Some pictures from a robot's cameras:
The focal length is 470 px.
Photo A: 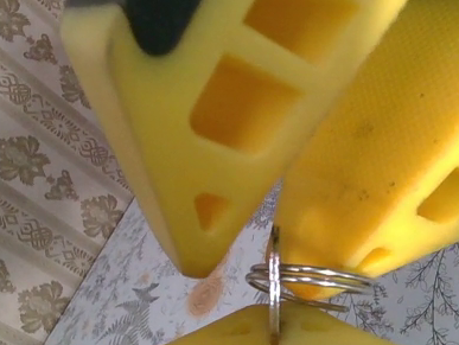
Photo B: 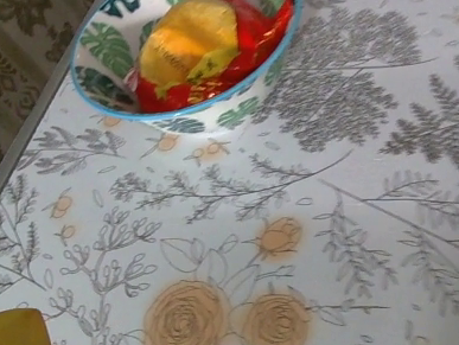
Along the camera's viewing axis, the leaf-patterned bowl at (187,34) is ten inches out.
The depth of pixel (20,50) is seventeen inches.
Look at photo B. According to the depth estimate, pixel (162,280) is nine inches from the camera.
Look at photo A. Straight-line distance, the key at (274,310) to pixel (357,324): ten inches.
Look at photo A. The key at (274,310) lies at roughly three inches from the camera.
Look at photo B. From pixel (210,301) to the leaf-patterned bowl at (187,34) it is five inches.
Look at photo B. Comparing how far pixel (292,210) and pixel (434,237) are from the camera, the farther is pixel (292,210).
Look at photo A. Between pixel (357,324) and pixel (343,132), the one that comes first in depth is pixel (343,132).
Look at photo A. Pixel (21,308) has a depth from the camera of twenty-four inches.
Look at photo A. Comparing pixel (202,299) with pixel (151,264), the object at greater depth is pixel (151,264).
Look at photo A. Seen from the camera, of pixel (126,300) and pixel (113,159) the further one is pixel (113,159).
